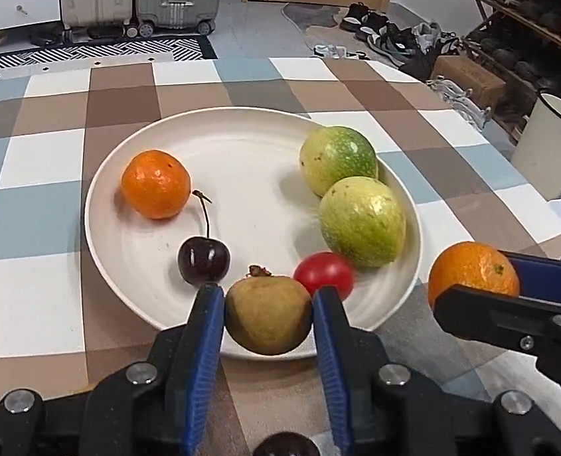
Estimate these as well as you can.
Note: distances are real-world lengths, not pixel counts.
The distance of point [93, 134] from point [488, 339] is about 0.324 m.
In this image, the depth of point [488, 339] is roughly 0.135 m.
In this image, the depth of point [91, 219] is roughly 0.220 m.
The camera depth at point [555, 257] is 0.303 m.
